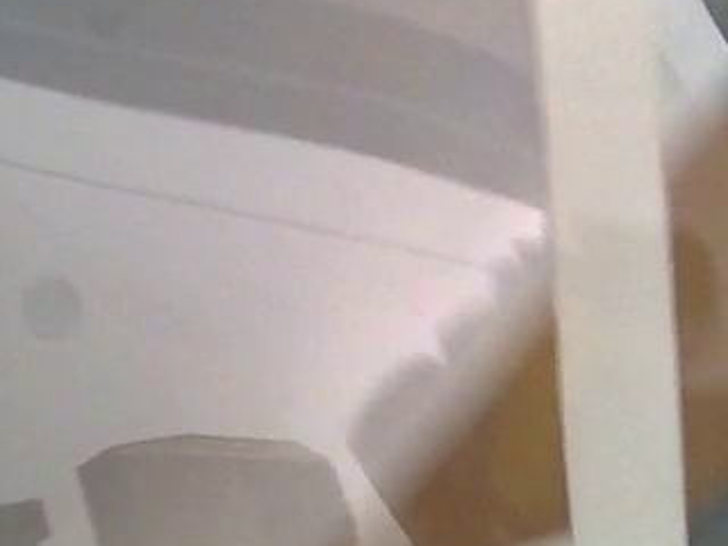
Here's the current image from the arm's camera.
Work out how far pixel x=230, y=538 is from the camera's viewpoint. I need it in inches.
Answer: Somewhere near 4.4in.
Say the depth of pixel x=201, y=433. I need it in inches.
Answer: Depth: 4.3in.
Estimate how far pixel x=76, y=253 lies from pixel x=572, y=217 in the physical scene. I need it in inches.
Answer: Roughly 3.0in.
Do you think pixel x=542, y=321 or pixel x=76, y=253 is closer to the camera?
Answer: Pixel x=76, y=253, it seems.
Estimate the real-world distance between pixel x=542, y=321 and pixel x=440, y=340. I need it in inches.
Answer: It's about 0.8in.
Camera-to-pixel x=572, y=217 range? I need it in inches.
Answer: Approximately 5.6in.
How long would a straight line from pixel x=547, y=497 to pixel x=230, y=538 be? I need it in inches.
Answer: They're about 2.1in apart.
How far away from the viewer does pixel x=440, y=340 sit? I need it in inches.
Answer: Its depth is about 5.1in.
